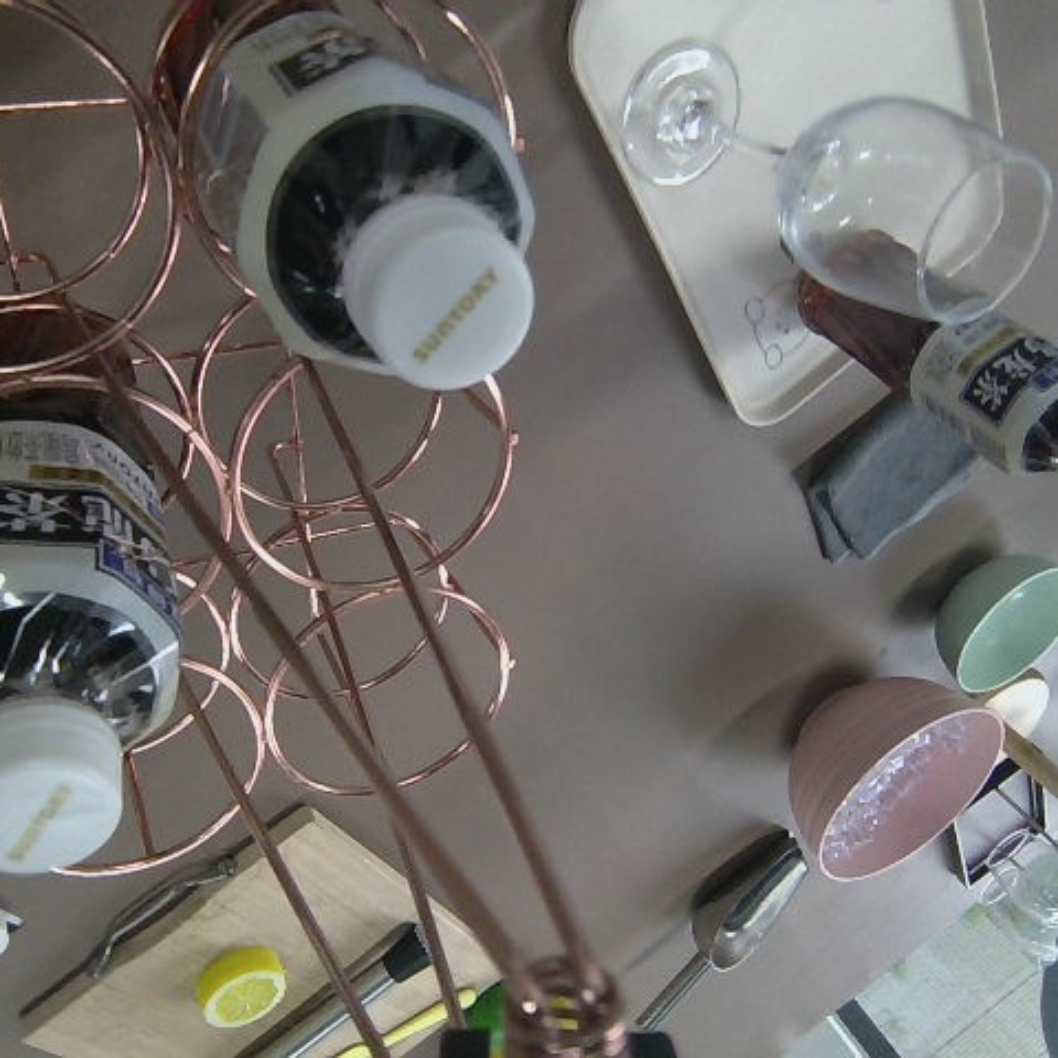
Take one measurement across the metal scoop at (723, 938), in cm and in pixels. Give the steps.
Real size: about 6.7 cm
Opposite edges: (692, 916), (747, 955)
Size in pixels = sqrt((747 - 692)^2 + (955 - 916)^2) = 67 px
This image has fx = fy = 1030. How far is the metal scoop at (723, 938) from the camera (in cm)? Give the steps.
Distance = focal length * real size / size in pixels = 1030 * 6.7 / 67 = 103.0 cm
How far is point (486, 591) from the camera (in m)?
0.642
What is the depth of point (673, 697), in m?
0.812
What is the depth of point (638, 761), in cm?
85.0
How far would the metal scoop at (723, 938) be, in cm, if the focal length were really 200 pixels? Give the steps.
Distance = focal length * real size / size in pixels = 200 * 6.7 / 67 = 20.0 cm
